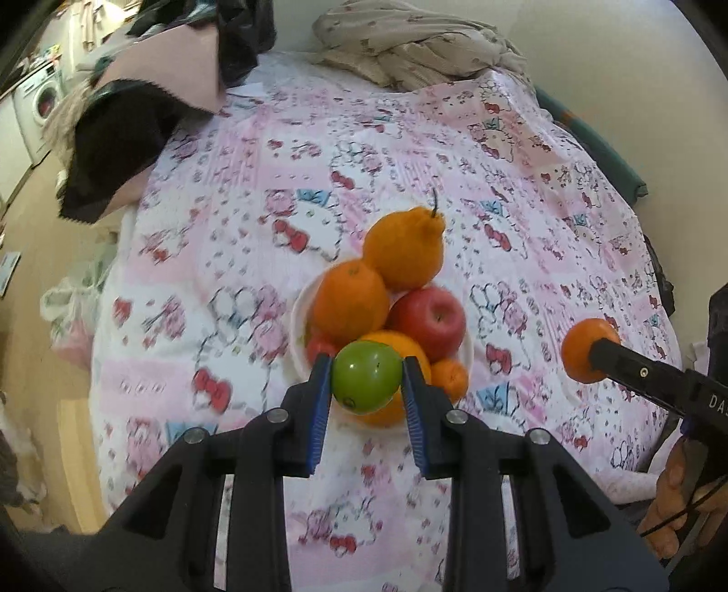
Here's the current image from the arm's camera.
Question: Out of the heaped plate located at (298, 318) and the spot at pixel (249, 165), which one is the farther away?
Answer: spot at pixel (249, 165)

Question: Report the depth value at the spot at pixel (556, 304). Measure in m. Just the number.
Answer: 0.385

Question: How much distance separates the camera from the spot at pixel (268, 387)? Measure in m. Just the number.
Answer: 0.236

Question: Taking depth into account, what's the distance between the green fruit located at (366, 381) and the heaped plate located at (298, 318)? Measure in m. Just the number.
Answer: 0.177

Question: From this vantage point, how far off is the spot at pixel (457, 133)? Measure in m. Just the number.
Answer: 0.647

